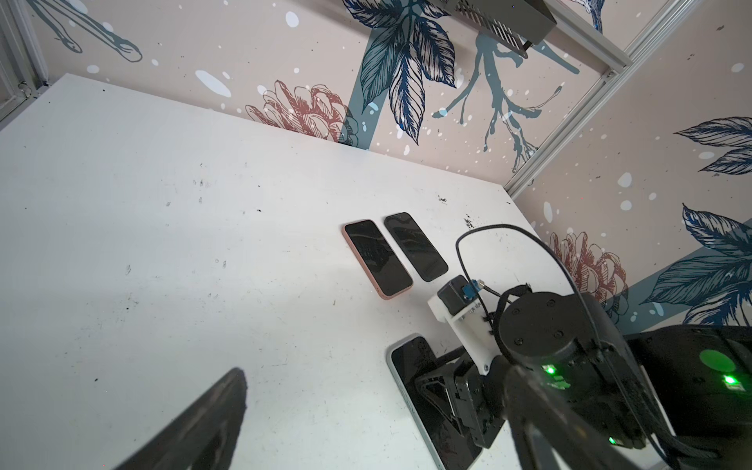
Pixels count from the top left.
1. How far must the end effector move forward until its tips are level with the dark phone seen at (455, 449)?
about 11.2 centimetres
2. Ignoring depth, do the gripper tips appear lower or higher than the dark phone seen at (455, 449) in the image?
higher
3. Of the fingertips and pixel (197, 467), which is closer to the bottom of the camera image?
pixel (197, 467)
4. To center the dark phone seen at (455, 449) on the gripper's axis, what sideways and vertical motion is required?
right 10.1 centimetres, down 28.0 centimetres
